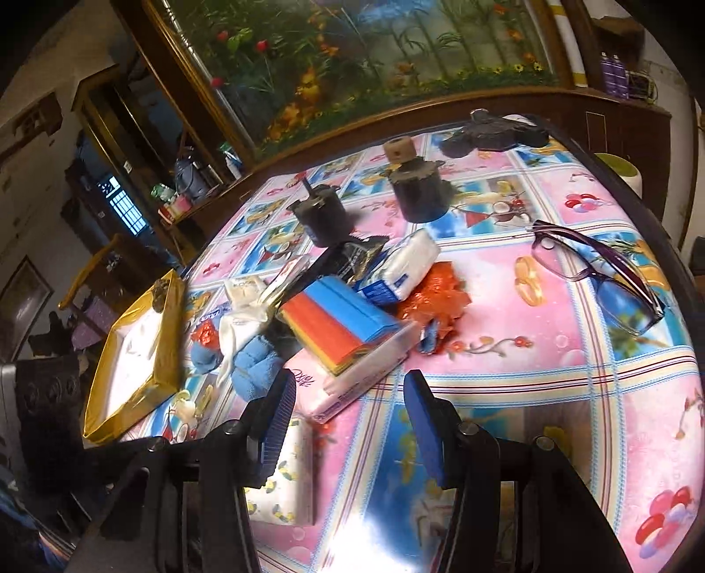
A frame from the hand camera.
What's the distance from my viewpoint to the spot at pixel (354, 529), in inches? Its depth is about 4.7 inches.
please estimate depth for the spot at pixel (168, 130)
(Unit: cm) 160.0 centimeters, roughly.
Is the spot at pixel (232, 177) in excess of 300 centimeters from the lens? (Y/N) N
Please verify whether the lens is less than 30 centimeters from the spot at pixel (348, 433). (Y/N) Y
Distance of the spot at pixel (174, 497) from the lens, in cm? Roughly 4.9 centimeters from the viewpoint.
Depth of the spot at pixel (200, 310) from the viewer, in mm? Around 397 millimeters.
